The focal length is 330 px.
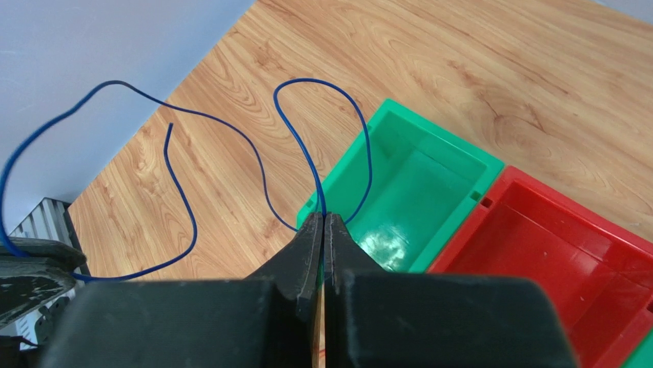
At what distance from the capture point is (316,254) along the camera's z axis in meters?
0.094

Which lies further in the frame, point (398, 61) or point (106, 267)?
point (106, 267)

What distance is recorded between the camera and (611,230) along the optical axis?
0.732ft

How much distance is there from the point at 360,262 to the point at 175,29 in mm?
590

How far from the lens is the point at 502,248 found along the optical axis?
310 mm

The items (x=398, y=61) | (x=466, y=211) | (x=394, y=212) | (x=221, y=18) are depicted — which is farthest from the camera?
(x=221, y=18)

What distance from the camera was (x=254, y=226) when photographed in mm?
423

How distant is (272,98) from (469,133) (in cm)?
26.5

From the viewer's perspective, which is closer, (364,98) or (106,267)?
(364,98)

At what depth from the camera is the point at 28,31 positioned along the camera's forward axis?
0.434m

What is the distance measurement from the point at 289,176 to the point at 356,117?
4.42 inches

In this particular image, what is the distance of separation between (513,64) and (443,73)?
72 millimetres

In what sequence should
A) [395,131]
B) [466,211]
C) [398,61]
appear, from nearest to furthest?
[466,211] < [395,131] < [398,61]

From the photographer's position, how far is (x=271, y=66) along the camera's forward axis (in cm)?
48.6

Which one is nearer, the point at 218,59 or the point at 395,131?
the point at 395,131

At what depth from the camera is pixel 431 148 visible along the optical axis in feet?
1.061

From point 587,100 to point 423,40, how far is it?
0.603ft

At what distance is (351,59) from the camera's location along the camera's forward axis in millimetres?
437

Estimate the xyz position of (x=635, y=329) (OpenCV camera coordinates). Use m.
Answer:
(0.190, 0.089, 0.204)

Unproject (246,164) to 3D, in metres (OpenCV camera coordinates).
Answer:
(-0.111, -0.027, 0.455)

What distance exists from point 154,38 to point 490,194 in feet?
1.800

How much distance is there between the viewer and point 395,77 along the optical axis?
404mm

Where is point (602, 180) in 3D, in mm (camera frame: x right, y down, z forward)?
(248, -3, 297)
